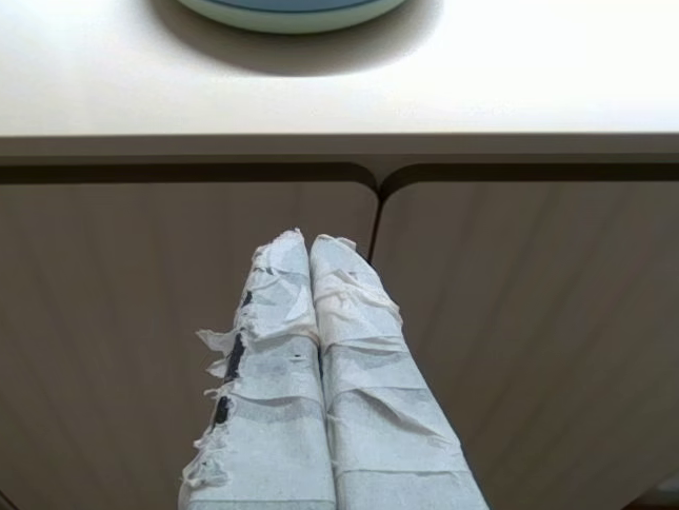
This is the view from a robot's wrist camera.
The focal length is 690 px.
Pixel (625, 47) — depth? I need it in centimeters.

45.2 cm.

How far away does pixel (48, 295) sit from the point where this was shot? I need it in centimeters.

47.6 cm.

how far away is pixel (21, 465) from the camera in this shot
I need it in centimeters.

74.6 cm.

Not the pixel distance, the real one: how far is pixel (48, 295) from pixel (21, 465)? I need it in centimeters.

38.2 cm.

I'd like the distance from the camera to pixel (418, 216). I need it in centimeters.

43.8 cm.

